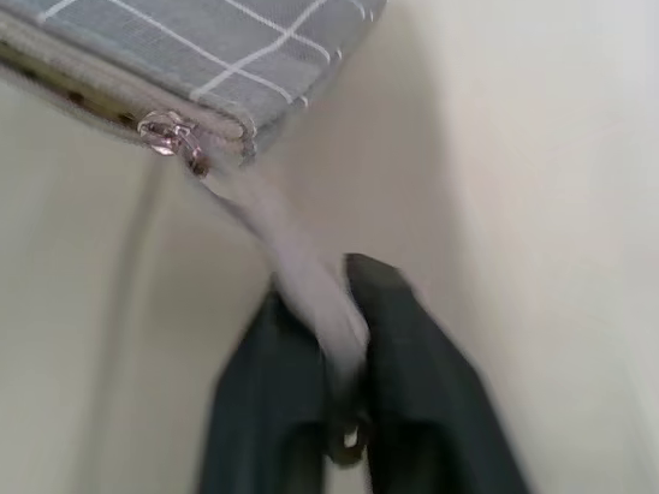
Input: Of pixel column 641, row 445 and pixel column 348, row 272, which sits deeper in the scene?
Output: Pixel column 641, row 445
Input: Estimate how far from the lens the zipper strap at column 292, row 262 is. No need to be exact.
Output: 7 cm
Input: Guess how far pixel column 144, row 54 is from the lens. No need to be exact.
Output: 9 cm
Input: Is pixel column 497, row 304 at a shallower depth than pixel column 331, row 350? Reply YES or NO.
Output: NO
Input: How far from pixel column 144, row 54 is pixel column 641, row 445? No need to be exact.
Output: 13 cm
